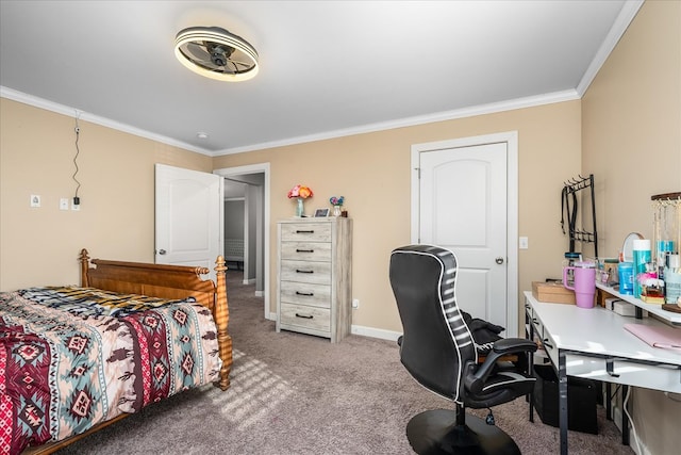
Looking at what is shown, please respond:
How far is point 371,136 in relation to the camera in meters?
3.61

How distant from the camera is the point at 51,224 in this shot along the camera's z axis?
3.01 metres

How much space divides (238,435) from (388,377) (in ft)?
3.99

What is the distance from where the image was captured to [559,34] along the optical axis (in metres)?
1.95

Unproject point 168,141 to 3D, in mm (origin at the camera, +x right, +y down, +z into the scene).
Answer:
(-2179, -1093, 4066)

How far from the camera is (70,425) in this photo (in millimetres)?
1515

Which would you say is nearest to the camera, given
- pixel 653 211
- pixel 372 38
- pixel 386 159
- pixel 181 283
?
pixel 653 211

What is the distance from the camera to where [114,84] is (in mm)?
2602

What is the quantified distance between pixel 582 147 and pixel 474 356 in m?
2.28

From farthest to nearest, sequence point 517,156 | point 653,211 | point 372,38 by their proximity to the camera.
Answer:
point 517,156 > point 372,38 > point 653,211

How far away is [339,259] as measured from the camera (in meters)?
3.46

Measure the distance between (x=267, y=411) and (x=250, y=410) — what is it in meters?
0.11

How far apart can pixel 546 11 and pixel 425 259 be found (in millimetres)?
1540

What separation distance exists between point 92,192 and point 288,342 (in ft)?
8.43

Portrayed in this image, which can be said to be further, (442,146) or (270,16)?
(442,146)

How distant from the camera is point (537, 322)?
1880 mm

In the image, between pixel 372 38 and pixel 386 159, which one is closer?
pixel 372 38

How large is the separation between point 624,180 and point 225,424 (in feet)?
9.18

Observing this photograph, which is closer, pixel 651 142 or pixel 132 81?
pixel 651 142

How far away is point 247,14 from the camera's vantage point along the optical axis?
177cm

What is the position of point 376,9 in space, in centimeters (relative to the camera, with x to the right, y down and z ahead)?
(19, -118, 173)

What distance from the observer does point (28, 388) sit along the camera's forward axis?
55.6 inches

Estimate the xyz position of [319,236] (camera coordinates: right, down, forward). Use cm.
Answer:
(-22, 9, 347)
